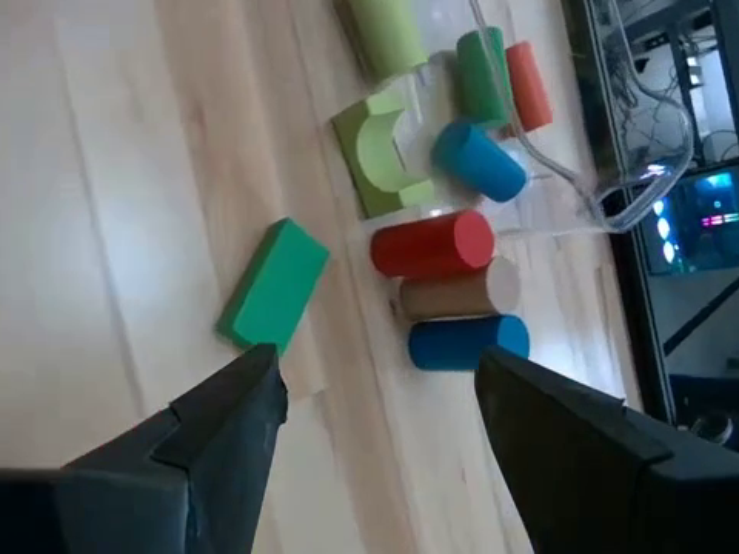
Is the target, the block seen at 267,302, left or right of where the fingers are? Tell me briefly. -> Pretty sure it's left.
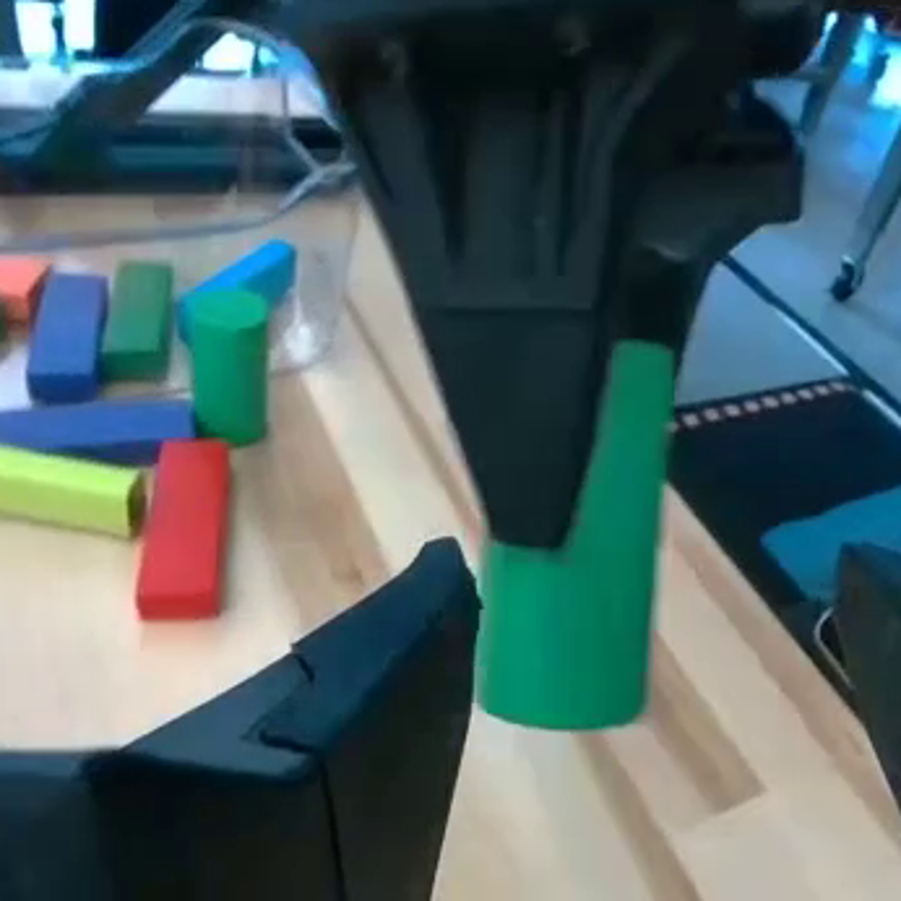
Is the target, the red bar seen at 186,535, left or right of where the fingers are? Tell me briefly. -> Pretty sure it's left.
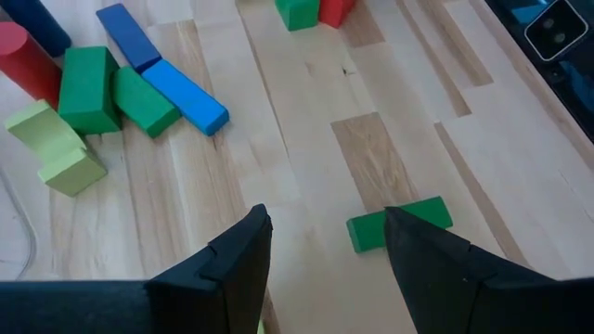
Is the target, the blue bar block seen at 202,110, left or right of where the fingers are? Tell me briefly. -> Pretty sure it's left.
